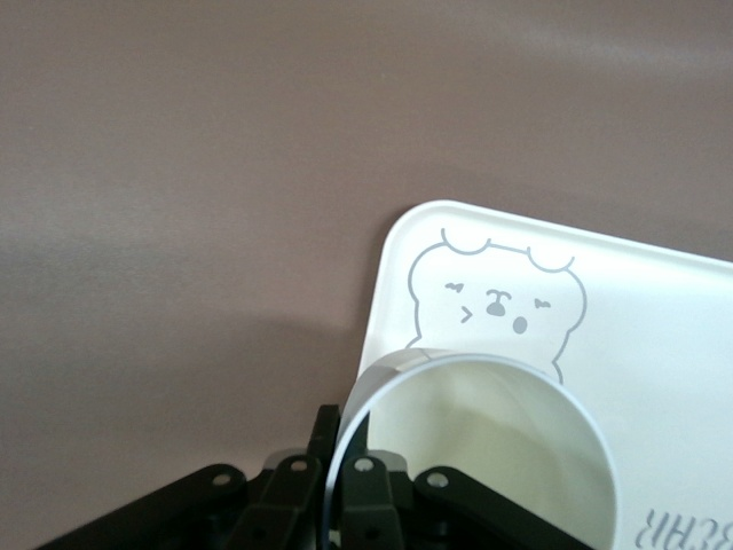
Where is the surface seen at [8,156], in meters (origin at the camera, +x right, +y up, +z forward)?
(-0.190, 0.065, 0.231)

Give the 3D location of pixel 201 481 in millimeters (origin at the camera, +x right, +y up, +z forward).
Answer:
(-42, -50, 110)

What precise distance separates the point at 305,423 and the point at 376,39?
216 mm

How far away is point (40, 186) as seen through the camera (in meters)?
0.23

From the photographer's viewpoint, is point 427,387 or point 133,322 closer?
point 427,387

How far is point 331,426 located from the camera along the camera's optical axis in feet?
0.48

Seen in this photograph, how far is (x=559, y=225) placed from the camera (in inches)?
9.84

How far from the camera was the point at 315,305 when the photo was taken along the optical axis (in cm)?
24.3

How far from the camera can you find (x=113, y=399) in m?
0.24

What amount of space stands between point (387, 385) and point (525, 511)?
1.87 inches

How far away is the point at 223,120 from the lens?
239 mm

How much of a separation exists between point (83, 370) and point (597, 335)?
0.28 metres

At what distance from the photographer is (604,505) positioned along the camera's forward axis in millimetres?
134

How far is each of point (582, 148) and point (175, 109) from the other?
228 millimetres

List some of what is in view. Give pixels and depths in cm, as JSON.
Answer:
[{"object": "white tapered plastic cup", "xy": [481, 448], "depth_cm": 19.0}]

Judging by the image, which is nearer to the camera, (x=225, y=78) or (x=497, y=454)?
(x=497, y=454)

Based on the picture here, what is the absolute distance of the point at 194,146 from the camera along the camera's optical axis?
238 millimetres
